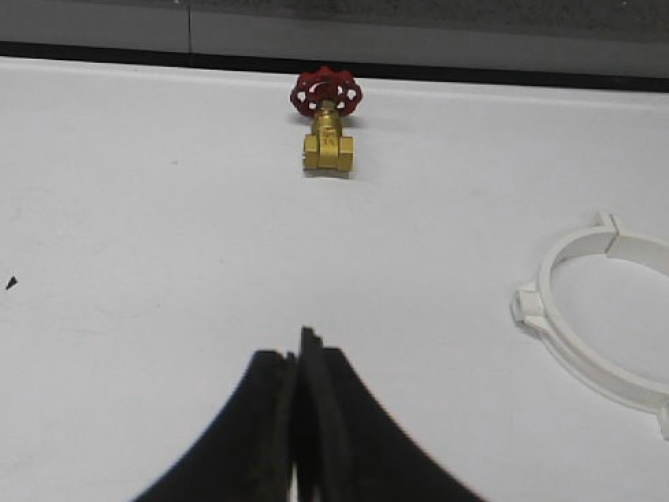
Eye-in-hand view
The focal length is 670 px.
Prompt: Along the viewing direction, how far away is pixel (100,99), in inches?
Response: 19.6in

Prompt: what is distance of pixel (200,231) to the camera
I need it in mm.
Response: 421mm

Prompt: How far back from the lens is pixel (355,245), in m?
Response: 0.428m

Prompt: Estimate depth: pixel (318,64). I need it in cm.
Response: 55.1cm

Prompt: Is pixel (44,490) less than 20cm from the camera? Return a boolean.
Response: False

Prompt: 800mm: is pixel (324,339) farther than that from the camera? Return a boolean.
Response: False

